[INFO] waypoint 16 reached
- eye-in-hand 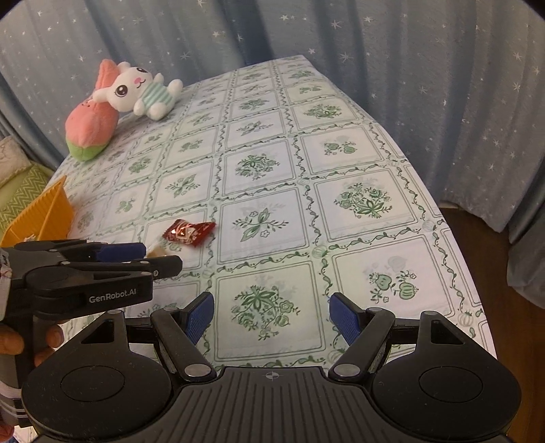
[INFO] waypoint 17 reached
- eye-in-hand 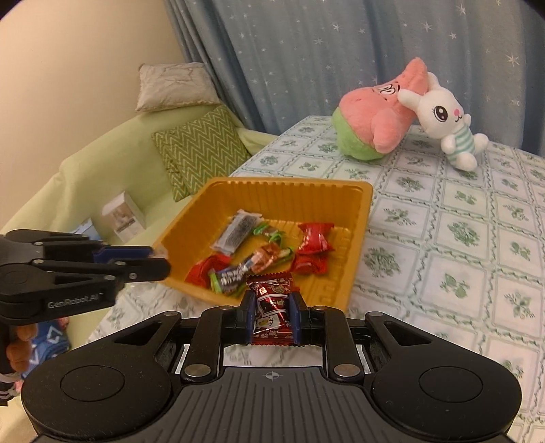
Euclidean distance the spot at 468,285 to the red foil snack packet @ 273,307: 26cm
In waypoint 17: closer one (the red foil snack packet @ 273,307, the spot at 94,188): the red foil snack packet @ 273,307
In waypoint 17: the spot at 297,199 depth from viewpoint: 37cm
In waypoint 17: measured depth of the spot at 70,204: 92cm
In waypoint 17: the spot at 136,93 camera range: 115cm
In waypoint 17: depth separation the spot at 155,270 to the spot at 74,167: 73cm
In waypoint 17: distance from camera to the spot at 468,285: 23cm
